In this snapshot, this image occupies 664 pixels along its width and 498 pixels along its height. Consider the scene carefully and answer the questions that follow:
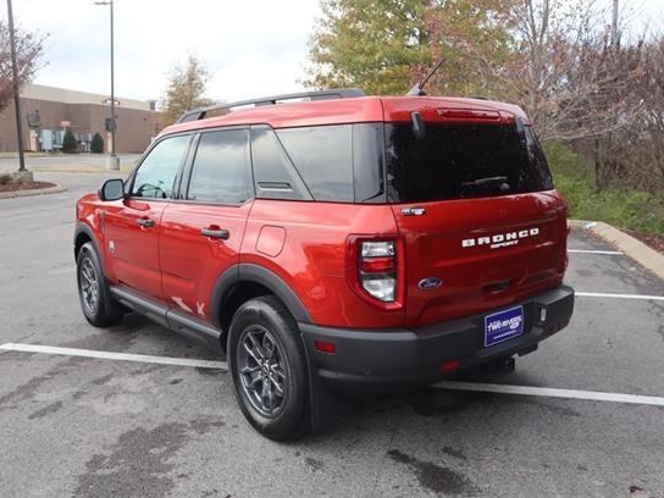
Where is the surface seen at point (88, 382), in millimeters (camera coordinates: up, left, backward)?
(-939, 1713, -3988)

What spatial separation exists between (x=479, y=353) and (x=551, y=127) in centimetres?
1088

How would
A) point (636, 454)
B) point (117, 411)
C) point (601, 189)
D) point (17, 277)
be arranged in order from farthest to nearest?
point (601, 189) > point (17, 277) > point (117, 411) > point (636, 454)

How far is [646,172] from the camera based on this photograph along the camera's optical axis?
1084 centimetres

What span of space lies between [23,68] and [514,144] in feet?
72.9

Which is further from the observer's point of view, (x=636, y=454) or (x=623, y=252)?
(x=623, y=252)

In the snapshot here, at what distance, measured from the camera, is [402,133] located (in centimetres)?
275

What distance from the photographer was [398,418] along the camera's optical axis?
3399 mm

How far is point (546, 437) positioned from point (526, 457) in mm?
270

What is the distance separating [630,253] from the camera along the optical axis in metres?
8.24

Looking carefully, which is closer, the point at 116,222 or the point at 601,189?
the point at 116,222

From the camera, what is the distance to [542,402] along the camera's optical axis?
359 cm

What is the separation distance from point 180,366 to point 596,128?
11.2 metres

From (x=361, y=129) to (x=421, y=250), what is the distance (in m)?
0.66

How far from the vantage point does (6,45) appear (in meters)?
20.2

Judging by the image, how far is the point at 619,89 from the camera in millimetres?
11643

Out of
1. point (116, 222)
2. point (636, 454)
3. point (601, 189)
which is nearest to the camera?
point (636, 454)

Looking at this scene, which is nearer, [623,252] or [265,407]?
[265,407]

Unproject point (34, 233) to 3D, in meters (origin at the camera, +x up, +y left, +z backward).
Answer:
(0.29, 5.59, -10.62)

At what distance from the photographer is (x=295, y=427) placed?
118 inches

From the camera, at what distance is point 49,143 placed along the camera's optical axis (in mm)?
58172

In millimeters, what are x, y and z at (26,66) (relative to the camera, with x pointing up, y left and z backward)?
(6755, 11315, -20755)

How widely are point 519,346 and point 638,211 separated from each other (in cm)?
916
